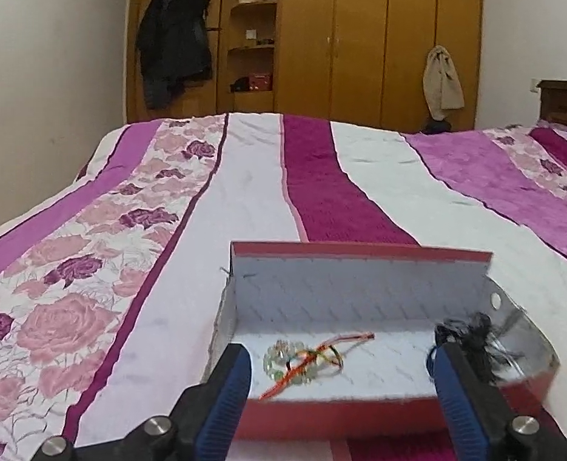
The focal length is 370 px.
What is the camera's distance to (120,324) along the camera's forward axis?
355mm

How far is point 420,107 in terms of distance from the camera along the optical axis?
8.471 feet

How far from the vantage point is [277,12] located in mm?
2359

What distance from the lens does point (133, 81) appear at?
3.00m

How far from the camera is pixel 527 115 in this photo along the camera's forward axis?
75.89 inches

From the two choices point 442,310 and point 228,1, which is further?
point 228,1

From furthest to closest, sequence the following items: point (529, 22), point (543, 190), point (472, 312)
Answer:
point (529, 22) > point (543, 190) > point (472, 312)

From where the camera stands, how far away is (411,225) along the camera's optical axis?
0.64m

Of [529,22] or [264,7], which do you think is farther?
[264,7]

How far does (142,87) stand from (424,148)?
8.876 ft

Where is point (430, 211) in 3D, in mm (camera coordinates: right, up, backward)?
(298, 41, -720)

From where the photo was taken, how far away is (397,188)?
2.904ft

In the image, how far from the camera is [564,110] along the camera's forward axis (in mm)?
1487

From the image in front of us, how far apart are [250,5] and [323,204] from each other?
2.57m

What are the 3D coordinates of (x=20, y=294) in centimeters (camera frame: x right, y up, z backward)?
(-35.2, -7.3, -39.6)

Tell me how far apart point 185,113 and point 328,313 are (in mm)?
3061

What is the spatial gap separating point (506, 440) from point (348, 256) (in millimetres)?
291

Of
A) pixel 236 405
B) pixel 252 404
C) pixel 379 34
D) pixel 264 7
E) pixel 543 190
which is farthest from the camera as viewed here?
pixel 264 7

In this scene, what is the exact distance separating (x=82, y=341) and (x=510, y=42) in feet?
9.29

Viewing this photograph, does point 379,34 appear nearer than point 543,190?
No

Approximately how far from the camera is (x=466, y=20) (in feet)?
7.66

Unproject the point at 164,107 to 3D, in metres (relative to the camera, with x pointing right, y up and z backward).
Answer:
(-1.053, 1.067, -2.994)

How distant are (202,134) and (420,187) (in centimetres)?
74.4
